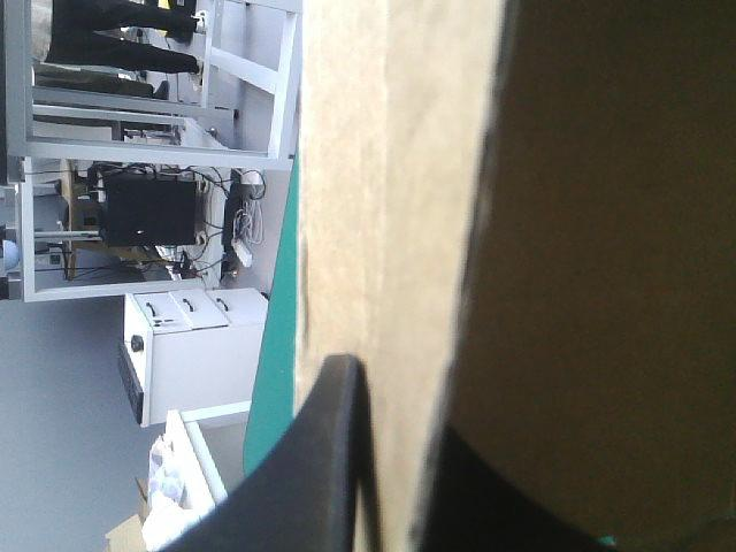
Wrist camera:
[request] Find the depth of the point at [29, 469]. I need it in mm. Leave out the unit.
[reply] 2221
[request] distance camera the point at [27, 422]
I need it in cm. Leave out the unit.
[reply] 244.2
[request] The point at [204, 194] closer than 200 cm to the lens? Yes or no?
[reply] no
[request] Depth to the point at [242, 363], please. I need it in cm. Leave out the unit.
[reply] 214.3
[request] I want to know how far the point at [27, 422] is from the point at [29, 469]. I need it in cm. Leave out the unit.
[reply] 28.5
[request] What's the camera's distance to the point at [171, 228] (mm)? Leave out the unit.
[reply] 2575
